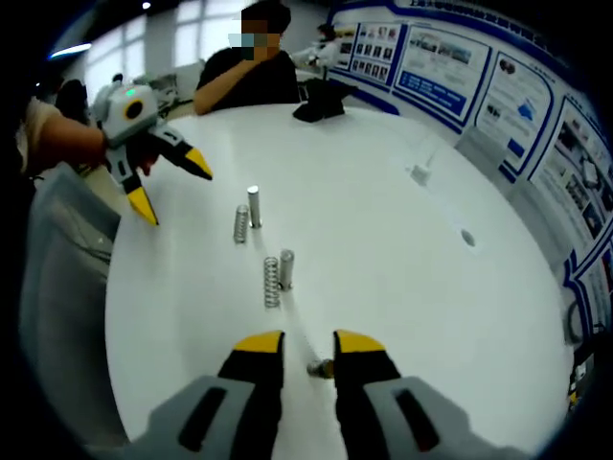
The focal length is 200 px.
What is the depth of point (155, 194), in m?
0.263
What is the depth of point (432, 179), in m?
0.422
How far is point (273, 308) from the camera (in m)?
0.189
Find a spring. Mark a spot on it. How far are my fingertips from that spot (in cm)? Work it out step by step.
Where the fingertips would meet: pixel (315, 328), depth ≈ 12.5 cm
Spring: pixel (271, 264), depth ≈ 21.0 cm
Forward = object depth - fingertip depth = 21.0 - 12.5 = 8.5 cm
Right of the fingertips ≈ -4.5 cm
Down from the fingertips ≈ -3.2 cm
Total distance = sqrt(forward^2 + right^2 + down^2) = sqrt(8.5^2 + (-4.5)^2 + (-3.2)^2) = 10.1 cm
